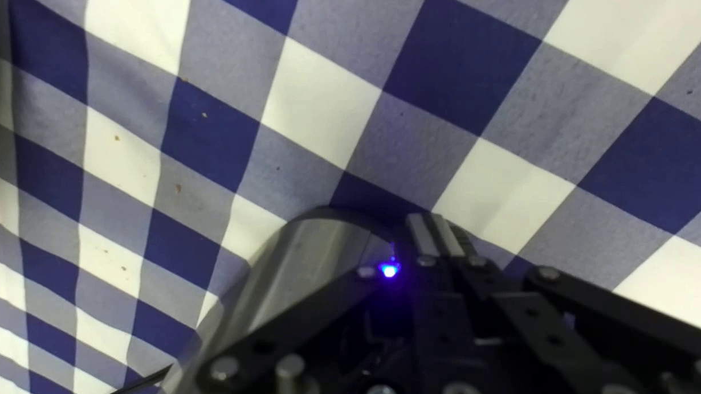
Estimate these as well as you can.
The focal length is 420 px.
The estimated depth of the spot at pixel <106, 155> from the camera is 22 cm.
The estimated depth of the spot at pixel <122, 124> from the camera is 21 cm.
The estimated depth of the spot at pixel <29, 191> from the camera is 25 cm.
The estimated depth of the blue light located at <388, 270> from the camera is 12 cm.
